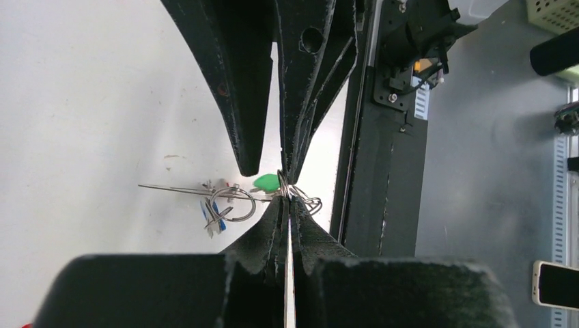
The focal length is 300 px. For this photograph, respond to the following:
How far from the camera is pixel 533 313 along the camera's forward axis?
548 millimetres

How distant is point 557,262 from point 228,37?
764 mm

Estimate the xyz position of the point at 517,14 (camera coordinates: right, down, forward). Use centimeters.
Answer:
(48.1, -32.5, 62.9)

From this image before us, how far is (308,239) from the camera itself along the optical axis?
9.0 cm

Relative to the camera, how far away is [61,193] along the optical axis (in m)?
0.34

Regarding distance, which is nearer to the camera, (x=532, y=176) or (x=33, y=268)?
(x=33, y=268)

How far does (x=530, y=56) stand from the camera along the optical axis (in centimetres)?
62.8

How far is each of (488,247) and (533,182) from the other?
0.602ft

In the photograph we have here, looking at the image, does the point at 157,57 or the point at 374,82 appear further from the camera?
the point at 374,82

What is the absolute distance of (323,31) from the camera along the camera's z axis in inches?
4.01

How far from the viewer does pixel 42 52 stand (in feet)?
1.13

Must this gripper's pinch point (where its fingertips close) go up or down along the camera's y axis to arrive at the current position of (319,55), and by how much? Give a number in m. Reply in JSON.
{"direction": "up", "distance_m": 0.059}

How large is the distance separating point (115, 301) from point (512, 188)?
27.53 inches

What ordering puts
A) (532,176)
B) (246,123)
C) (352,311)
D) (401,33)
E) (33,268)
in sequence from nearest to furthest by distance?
(352,311)
(246,123)
(33,268)
(401,33)
(532,176)

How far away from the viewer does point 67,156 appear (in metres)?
0.34

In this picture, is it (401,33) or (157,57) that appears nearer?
(157,57)

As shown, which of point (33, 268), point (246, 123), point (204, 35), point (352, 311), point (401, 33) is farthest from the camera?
point (401, 33)

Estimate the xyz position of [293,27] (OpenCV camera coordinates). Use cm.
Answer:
(0.0, -4.8, 10.2)

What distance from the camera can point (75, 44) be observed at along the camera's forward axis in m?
0.36

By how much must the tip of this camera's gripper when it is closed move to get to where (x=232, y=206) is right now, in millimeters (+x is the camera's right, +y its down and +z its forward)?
(-80, 35, 245)

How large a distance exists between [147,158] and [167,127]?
0.05m

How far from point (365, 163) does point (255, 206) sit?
188 millimetres

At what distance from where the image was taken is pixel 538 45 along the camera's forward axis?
24.60 inches

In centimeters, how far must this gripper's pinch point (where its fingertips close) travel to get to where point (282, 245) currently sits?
5.8

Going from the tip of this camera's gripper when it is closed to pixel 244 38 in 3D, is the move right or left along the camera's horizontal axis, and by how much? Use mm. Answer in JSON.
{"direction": "left", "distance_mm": 20}

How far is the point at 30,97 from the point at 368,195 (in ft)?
1.49

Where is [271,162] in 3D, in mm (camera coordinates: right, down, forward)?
(-31, -5, 419)
